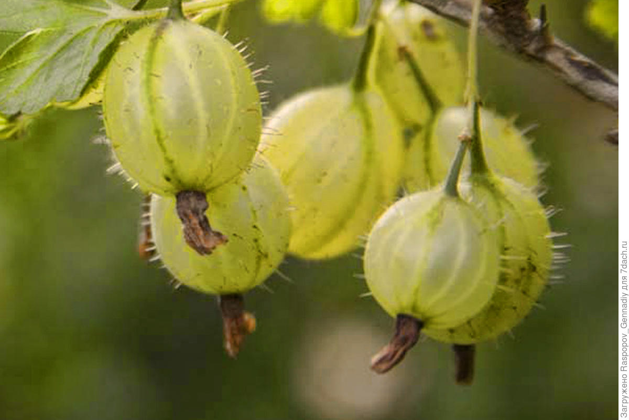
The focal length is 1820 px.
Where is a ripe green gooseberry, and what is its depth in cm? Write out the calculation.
Location: (430, 264)
Endpoints: (382, 372), (463, 145)
Size in the image = √((463 − 382)² + (372 − 145)²) = 241 px
Physical size ≈ 2.6 cm
Distance = focal length × physical size ÷ size in the image = 1820 × 2.6 ÷ 241 = 19.6 cm
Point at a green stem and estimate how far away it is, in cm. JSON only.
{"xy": [477, 142], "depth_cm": 20.9}
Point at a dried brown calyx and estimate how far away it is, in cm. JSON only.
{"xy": [197, 222], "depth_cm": 19.3}
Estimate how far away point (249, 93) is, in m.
0.20
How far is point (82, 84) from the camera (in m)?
0.20
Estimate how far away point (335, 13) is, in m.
0.24
